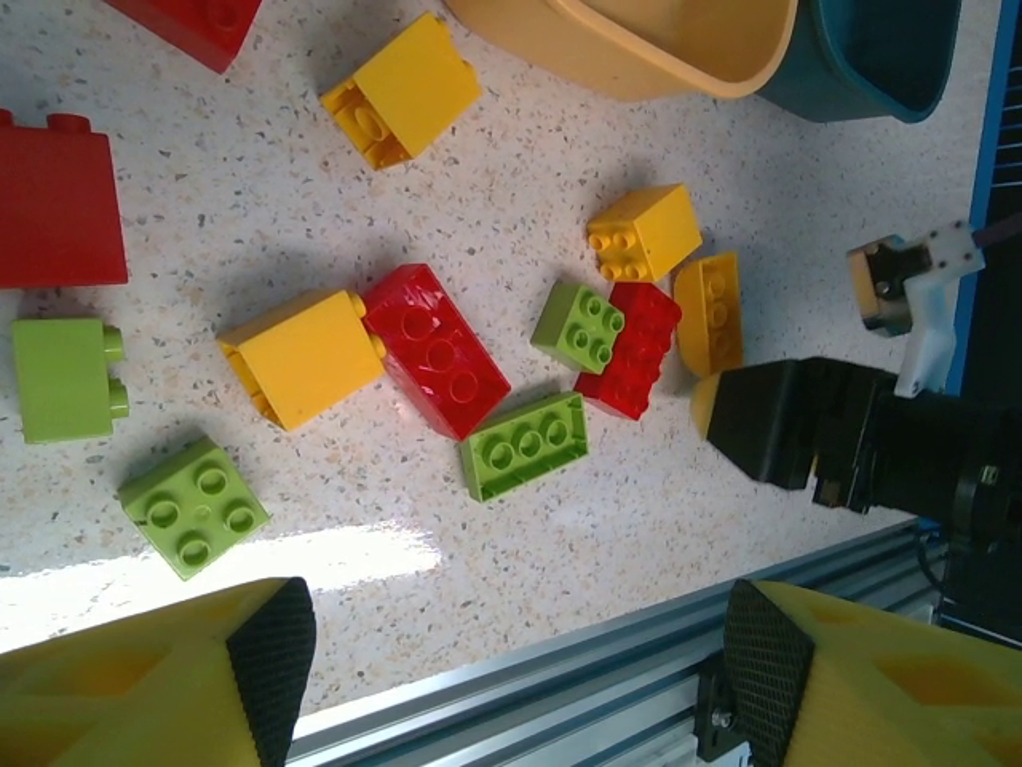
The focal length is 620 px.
For a loop over y counting down from height-1 in top-left-origin pixel coordinates, which is reached first, the yellow block at 412,88 or the green brick at 534,440? -> the green brick
Which of the yellow block at 412,88 or the lime green lego at 72,400 survives longer if the picture is cropped downward from its top? -> the lime green lego
If the yellow block at 412,88's image x-coordinate (increasing rightward) were mistakenly reported using the lime green lego at 72,400's, would the value be too small or too large? -> too small
If the camera were centred on the lime green lego at 72,400 and should pan to centre the green brick at 534,440, which pan direction would be an error, left or right? -> left
